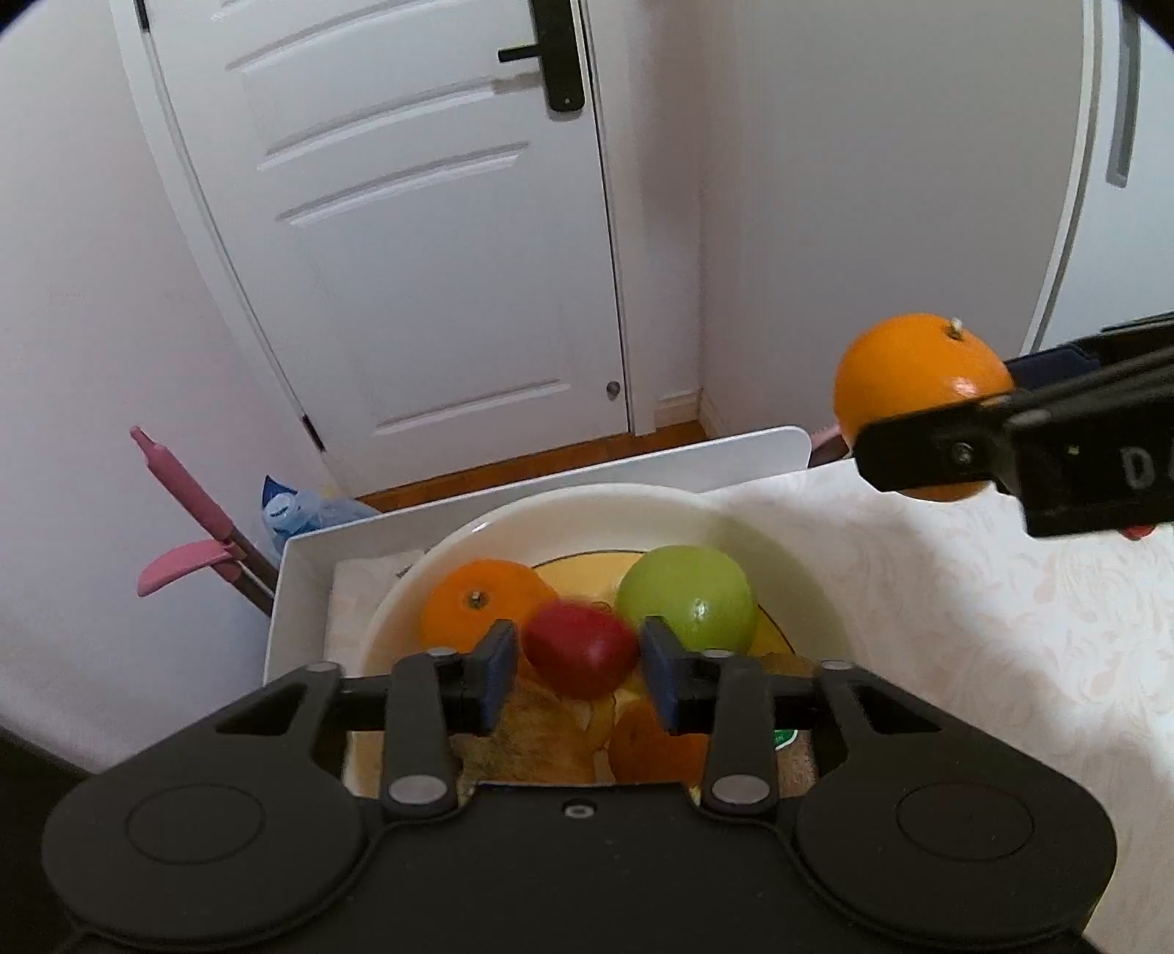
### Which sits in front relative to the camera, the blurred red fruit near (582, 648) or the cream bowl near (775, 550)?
blurred red fruit

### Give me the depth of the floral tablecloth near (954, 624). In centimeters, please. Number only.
21.0

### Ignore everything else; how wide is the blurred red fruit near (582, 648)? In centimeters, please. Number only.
3.0

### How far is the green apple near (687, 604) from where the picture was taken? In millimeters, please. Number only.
182

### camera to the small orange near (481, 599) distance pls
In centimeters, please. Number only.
19.5

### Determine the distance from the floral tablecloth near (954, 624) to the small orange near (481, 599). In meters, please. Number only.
0.214

